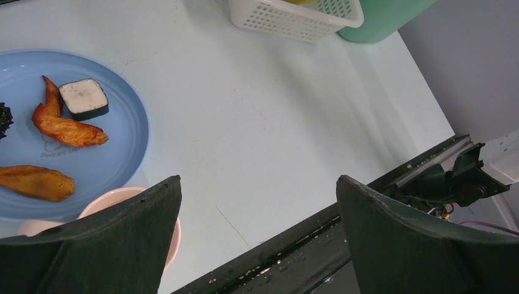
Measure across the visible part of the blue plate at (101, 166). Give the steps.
Actual span ≈ 19.3 cm
Opposite edges: (74, 54), (74, 215)
Span in the image = 215 - 54 = 161 px
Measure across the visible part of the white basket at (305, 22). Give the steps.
Actual span ≈ 24.2 cm
Opposite edges: (232, 21), (363, 21)
Span in the image = 363 - 232 = 131 px
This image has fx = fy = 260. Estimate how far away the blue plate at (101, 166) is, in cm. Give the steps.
Depth = focal length × actual span / span in the image = 260 × 19.3 / 161 = 31.2 cm
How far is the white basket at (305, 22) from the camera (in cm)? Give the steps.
Depth = focal length × actual span / span in the image = 260 × 24.2 / 131 = 48.0 cm
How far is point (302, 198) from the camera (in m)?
0.429
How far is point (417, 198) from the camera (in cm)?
52.2
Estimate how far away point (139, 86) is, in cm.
36.8
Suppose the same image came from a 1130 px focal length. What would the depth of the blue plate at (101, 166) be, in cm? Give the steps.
Depth = focal length × actual span / span in the image = 1130 × 19.3 / 161 = 135.5 cm
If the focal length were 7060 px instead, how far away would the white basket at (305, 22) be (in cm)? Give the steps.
Depth = focal length × actual span / span in the image = 7060 × 24.2 / 131 = 1304.2 cm
